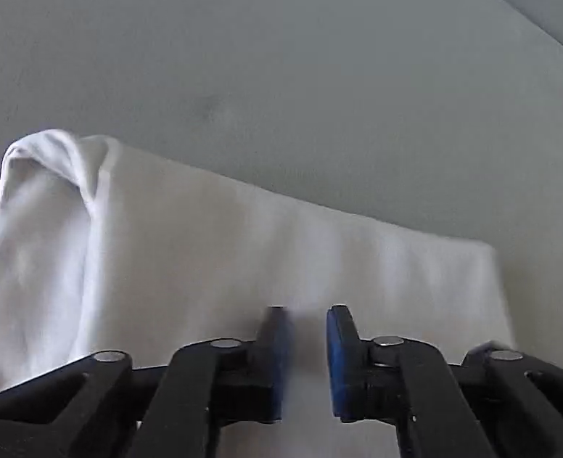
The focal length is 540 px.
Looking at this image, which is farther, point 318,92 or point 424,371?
point 318,92

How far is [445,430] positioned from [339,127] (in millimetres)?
208

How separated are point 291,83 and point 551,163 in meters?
0.228

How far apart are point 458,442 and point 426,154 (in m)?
0.238

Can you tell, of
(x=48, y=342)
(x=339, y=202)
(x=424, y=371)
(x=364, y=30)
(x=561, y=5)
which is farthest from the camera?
(x=561, y=5)

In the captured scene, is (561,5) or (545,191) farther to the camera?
(561,5)

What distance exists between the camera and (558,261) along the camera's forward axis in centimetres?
31.1

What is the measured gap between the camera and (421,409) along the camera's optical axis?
0.253 feet

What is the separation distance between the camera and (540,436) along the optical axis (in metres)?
0.067

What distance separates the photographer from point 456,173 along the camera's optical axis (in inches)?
11.63

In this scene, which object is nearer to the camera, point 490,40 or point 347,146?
point 347,146

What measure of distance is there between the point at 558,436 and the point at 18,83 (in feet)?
0.664

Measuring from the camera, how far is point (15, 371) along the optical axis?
0.135 meters

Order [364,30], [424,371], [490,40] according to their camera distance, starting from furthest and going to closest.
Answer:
[490,40], [364,30], [424,371]

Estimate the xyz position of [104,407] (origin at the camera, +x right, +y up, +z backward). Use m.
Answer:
(-0.028, -0.029, -0.080)

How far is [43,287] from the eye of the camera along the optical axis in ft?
0.494

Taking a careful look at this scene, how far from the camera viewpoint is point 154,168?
166mm

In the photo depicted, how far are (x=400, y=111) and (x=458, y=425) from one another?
0.246 meters

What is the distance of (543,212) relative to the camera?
0.328 metres

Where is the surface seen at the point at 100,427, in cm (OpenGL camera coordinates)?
(-2.8, -3.1, -7.7)

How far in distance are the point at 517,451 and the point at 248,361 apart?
55 mm

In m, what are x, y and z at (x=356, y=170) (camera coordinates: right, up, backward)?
(0.036, 0.028, -0.254)

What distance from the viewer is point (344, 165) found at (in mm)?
252
